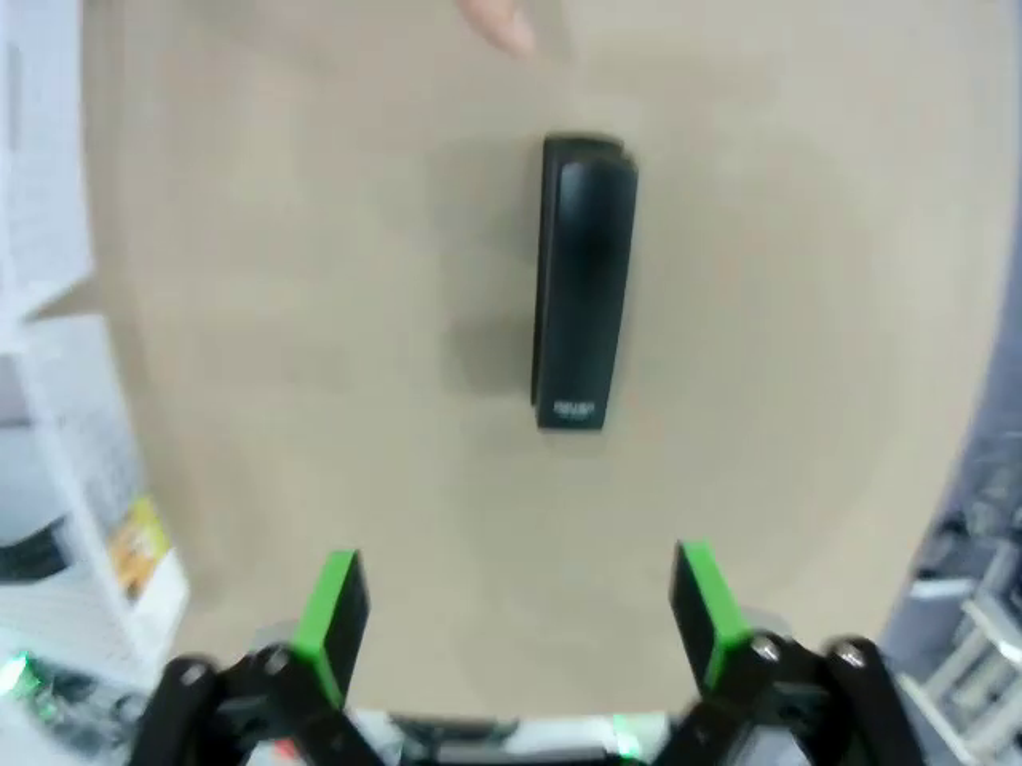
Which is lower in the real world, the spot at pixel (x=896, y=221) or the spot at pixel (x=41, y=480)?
the spot at pixel (x=896, y=221)

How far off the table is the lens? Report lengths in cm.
24.7 centimetres

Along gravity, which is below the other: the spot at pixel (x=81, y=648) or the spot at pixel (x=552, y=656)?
the spot at pixel (x=552, y=656)

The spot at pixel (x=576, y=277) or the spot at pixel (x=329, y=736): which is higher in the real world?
the spot at pixel (x=329, y=736)

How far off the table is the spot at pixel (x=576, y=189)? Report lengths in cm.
5.4 centimetres

